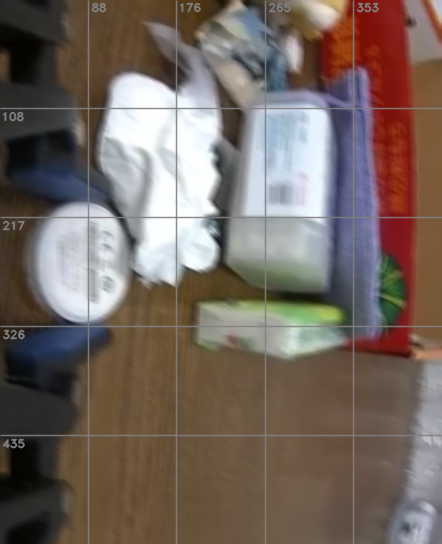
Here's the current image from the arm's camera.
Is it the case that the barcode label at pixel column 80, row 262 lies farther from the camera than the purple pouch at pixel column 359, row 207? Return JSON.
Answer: {"result": false}
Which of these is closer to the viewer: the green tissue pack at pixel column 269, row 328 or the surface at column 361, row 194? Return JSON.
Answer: {"result": "green tissue pack at pixel column 269, row 328"}
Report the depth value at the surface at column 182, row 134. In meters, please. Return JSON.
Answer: {"result_m": 0.170}
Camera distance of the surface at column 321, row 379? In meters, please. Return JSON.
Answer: {"result_m": 0.339}
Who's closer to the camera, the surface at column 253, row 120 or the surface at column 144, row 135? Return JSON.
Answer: {"result": "surface at column 144, row 135"}
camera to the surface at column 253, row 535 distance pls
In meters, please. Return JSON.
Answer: {"result_m": 0.268}
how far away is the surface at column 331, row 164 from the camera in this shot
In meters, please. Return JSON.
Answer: {"result_m": 0.229}
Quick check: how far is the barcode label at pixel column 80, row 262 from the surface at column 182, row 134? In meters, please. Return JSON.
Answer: {"result_m": 0.060}
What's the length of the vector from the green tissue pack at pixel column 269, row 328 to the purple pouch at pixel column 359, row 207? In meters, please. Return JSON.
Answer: {"result_m": 0.078}
